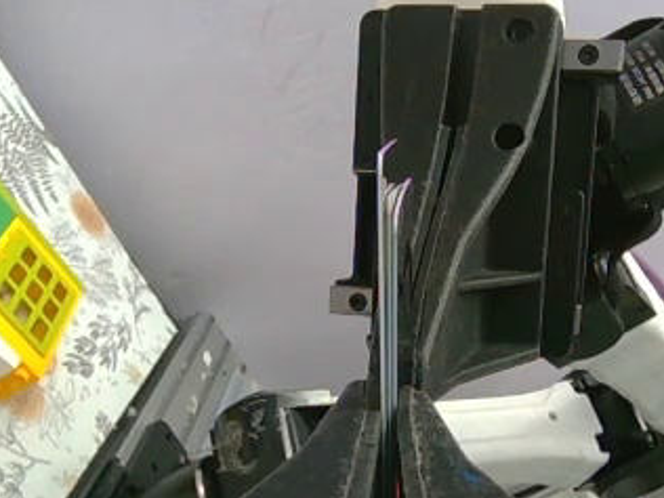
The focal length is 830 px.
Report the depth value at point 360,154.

The camera is 259 mm from point 360,154.

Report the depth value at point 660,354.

The camera is 449 mm from point 660,354.

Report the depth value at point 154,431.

The camera is 599 mm from point 154,431.

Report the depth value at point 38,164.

The camera is 650 mm from point 38,164.

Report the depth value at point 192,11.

The camera is 692 mm from point 192,11.

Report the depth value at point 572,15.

The camera is 665 mm from point 572,15.

